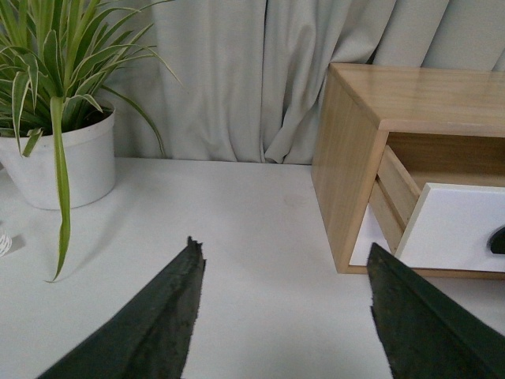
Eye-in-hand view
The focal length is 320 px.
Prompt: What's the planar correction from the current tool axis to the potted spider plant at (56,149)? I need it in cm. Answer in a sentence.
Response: Move the gripper 22.8 cm left and 6.5 cm down.

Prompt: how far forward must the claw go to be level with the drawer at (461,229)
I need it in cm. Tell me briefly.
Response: Still 11.3 cm.

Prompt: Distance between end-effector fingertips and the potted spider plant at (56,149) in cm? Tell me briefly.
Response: 34.3 cm in a straight line.

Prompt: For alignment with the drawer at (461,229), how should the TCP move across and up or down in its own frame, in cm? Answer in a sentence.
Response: The in-plane displacement from the gripper axis to the drawer at (461,229) amounts to 14.9 cm right and 7.6 cm down.

